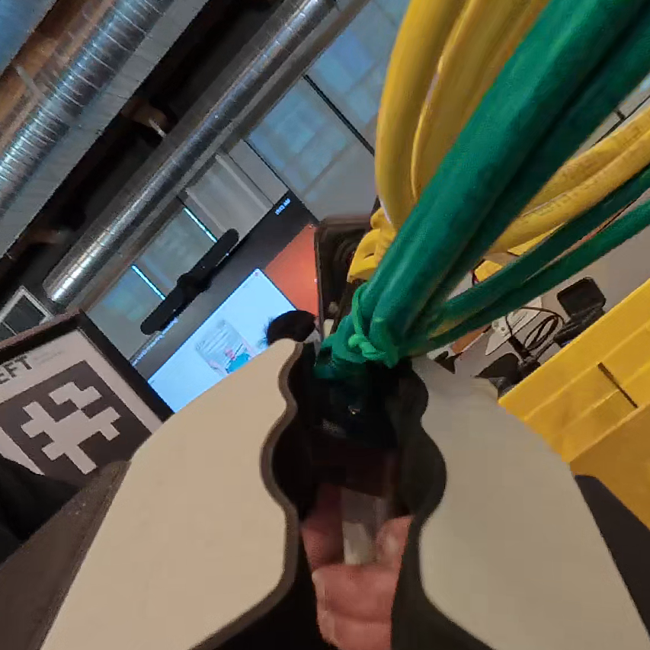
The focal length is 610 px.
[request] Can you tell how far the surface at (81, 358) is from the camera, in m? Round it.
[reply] Approximately 0.86 metres.
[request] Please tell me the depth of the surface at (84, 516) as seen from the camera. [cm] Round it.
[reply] Approximately 8 centimetres.
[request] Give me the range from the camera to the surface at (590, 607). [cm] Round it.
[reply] Approximately 7 centimetres.
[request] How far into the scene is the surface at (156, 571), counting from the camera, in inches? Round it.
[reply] Approximately 3 inches.
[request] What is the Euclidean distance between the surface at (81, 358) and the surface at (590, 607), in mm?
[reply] Approximately 877 millimetres.
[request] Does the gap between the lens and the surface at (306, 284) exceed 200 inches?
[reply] No.
